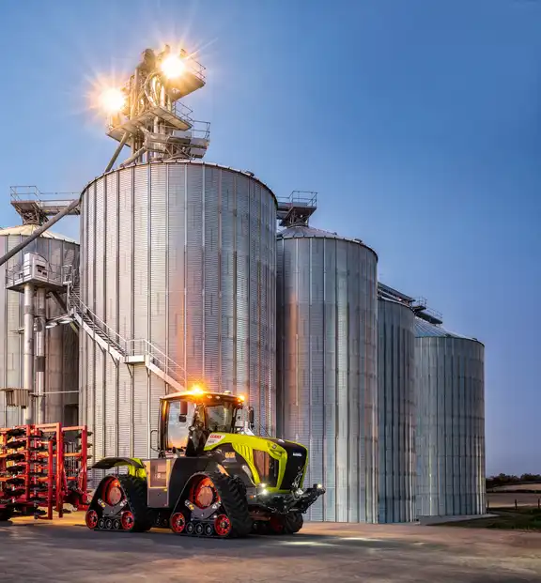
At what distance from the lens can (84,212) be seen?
39781 millimetres

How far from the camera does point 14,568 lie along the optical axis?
14.7m

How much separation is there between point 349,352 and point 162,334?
12677 millimetres

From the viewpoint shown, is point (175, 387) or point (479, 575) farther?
point (175, 387)

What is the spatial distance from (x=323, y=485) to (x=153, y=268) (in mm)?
15024

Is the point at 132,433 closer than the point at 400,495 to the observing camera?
Yes

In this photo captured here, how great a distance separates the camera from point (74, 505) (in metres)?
29.5

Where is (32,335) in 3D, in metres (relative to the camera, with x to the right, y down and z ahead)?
(-11.98, 2.22, 41.75)

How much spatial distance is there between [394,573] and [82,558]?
20.0ft

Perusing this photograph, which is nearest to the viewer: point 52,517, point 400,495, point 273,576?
point 273,576

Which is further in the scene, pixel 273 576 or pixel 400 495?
pixel 400 495

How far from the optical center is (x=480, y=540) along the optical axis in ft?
68.2

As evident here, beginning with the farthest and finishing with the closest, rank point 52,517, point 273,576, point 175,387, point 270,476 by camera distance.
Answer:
point 175,387 → point 52,517 → point 270,476 → point 273,576

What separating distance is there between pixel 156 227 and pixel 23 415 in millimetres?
13251

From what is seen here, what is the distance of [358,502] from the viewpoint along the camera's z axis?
142ft

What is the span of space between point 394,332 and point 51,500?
99.4 feet

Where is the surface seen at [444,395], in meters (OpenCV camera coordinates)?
(13.09, 7.83, 62.31)

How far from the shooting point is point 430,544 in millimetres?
19938

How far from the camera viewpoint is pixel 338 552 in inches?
705

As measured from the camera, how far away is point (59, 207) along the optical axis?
51312 mm

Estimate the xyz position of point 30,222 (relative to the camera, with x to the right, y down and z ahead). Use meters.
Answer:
(-14.56, -4.16, 50.34)

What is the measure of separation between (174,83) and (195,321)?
60.3ft

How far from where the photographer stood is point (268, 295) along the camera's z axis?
39.2 meters
